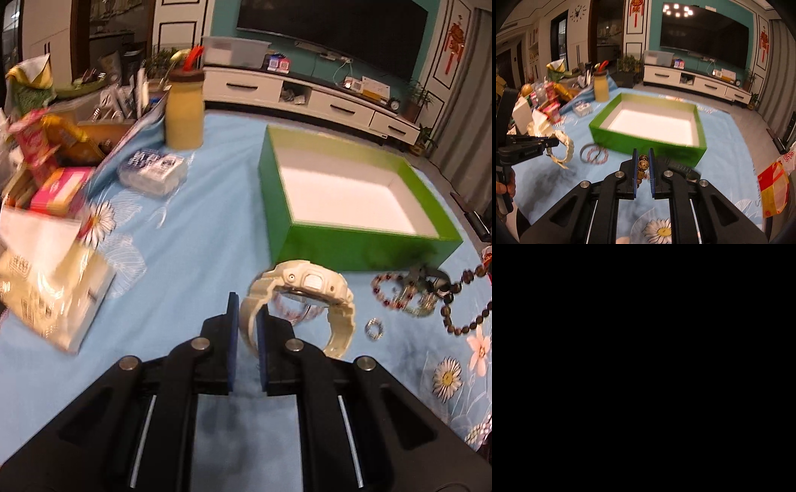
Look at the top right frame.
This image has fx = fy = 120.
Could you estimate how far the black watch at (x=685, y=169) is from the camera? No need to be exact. 0.22 m
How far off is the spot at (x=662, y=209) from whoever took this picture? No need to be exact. 0.17 m
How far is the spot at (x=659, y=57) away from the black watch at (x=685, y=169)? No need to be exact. 1.79 m
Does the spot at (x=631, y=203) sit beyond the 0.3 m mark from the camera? No
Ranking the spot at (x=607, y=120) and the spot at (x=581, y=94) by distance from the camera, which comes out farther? The spot at (x=581, y=94)
